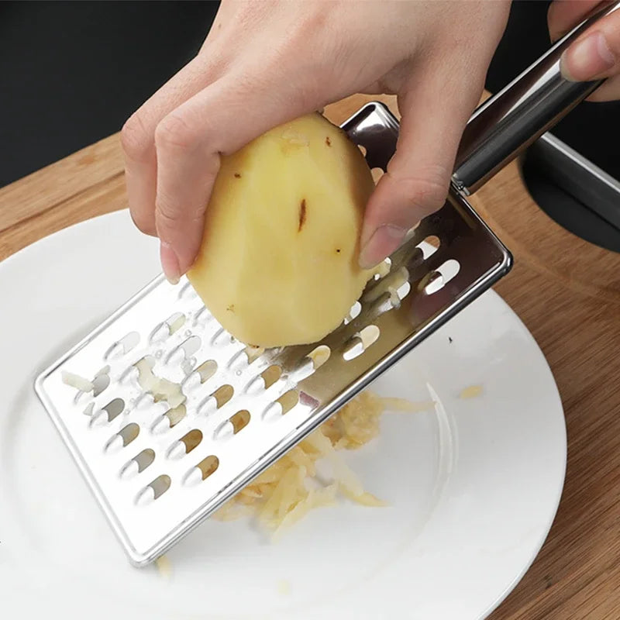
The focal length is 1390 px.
Give me the width of the peeled potato located at (285, 234), please. (Unit: cm)
=> 6.0 cm
